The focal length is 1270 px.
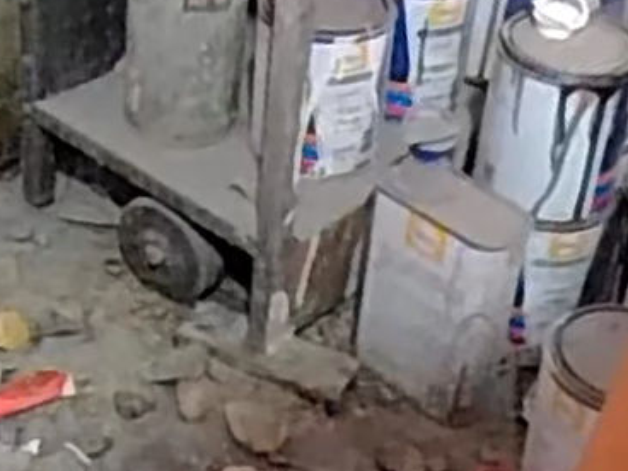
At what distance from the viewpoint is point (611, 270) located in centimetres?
108.0

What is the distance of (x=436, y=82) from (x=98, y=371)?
0.385 m

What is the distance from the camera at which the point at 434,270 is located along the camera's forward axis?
0.943m

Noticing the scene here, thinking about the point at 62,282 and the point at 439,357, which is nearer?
the point at 439,357

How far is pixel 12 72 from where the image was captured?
1145 mm

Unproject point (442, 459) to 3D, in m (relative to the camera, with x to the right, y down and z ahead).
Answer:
(0.094, 0.165, 0.977)

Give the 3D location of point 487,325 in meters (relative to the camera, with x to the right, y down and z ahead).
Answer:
(0.124, 0.064, 0.952)

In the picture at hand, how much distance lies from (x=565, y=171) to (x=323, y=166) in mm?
191

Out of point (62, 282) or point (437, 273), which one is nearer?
point (437, 273)

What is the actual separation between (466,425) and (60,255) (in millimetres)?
385

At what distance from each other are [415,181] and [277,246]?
113mm

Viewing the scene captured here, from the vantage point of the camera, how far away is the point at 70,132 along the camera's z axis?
1062mm

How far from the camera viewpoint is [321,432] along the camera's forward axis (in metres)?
0.987

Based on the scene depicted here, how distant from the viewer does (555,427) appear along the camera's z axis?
90.3cm

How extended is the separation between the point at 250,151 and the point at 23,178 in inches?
10.14

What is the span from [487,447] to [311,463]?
0.135 m

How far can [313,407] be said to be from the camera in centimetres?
100.4

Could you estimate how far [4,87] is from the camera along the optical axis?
115.0 centimetres

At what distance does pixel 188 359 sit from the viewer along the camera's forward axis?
3.352ft

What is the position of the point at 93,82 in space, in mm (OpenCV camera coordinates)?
(-198, -136, 1123)

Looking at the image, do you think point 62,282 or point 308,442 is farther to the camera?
point 62,282
